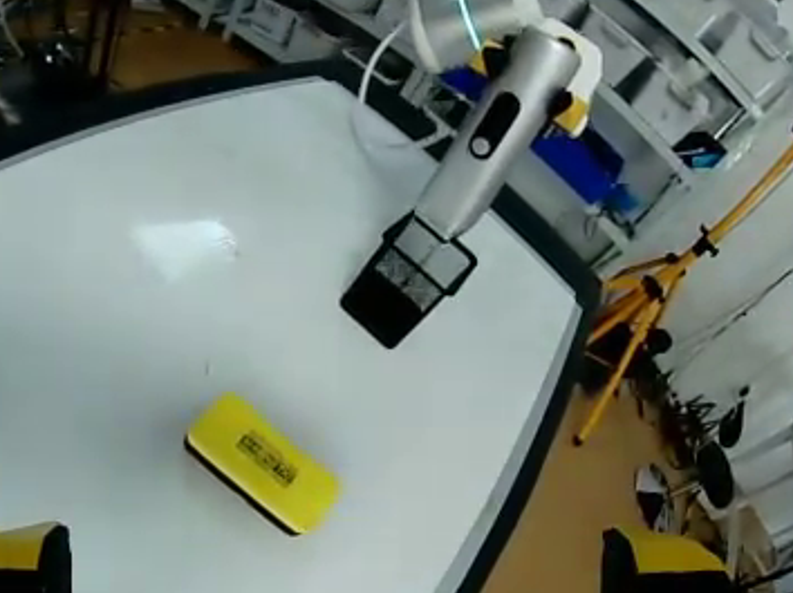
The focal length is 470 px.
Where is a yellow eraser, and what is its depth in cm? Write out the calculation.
Location: (238, 444)
Endpoints: (203, 415), (323, 516)
Size in the image = sqrt((323 - 203)^2 + (516 - 415)^2) = 157 px
Actual size: about 10.8 cm
Depth = focal length * actual size / size in the image = 470 * 10.8 / 157 = 32.3 cm
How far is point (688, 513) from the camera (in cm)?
180.8
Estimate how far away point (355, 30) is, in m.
2.091
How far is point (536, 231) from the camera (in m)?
0.750
